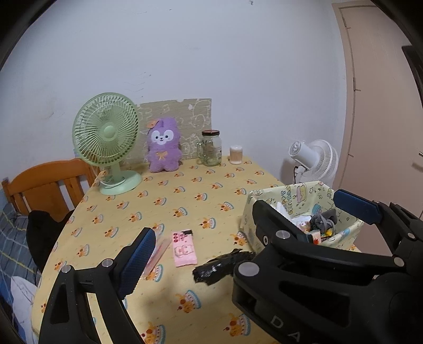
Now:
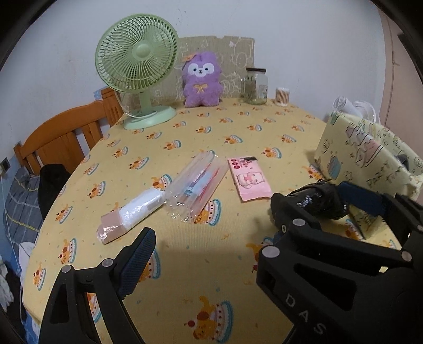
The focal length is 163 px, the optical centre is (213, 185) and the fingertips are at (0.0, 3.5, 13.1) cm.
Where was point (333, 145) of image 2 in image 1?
[249, 220]
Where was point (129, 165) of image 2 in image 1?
[104, 233]
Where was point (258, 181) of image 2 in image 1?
[188, 252]
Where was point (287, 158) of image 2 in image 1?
[219, 228]
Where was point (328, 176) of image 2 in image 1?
[249, 242]
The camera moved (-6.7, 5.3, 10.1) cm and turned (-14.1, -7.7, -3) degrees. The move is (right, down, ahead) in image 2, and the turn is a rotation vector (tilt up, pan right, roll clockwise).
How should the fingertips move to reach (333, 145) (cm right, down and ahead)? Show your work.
Same point in image 1: (249, 220)
Lens distortion: too large to triangulate
Depth by eye ≈ 17.7 cm
Right of the camera ≈ 16.7 cm
Down from the camera ≈ -5.5 cm
From the fingertips = (right, down, depth) − fingertips = (16.7, -5.5, 17.7) − (0.0, 3.5, 13.1) = (16.7, -9.0, 4.6) cm
Is that point where the fingertips would close? no
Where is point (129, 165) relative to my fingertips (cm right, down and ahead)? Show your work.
Same point in image 1: (104, 233)
Lens distortion: too large to triangulate
Depth by eye ≈ 26.3 cm
Right of the camera ≈ -15.0 cm
Down from the camera ≈ -3.6 cm
From the fingertips = (right, down, depth) − fingertips = (-15.0, -3.6, 26.3) − (0.0, 3.5, 13.1) = (-15.0, -7.1, 13.2) cm
Is that point where the fingertips would close? no
